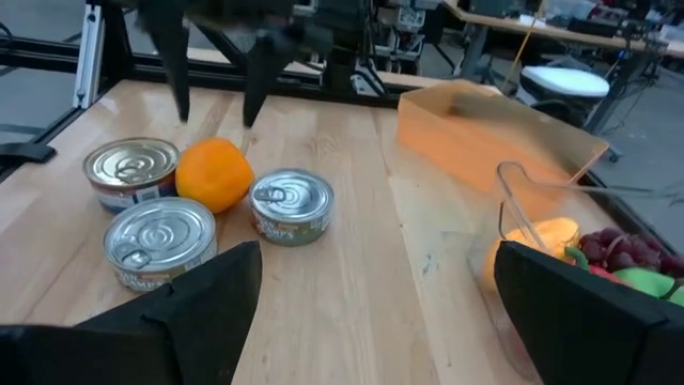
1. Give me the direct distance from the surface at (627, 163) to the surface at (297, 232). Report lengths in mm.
The distance is about 2846 mm.
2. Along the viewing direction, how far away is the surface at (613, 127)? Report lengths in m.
Approximately 2.806 m.
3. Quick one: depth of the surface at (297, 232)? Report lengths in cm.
It's about 32.6 cm away.
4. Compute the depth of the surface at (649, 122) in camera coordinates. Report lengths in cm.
It's 300.5 cm away.
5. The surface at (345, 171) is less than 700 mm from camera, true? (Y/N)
Y
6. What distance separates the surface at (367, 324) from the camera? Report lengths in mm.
The surface at (367, 324) sits about 286 mm away.
